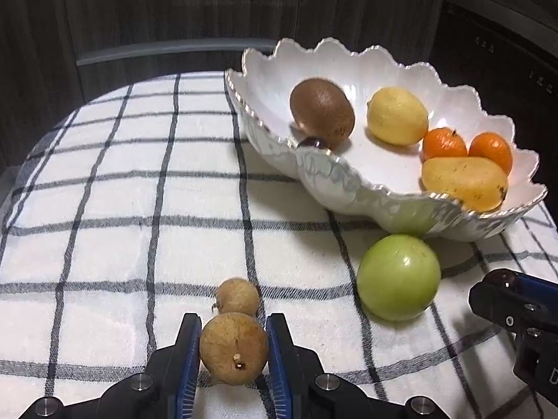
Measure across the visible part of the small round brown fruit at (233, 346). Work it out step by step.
Real size ≈ 2.6 cm
Endpoints: (233, 312), (233, 385)
Apparent size = 385 − 312 = 73 px
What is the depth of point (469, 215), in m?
0.137
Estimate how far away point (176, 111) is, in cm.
31.7
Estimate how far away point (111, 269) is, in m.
0.183
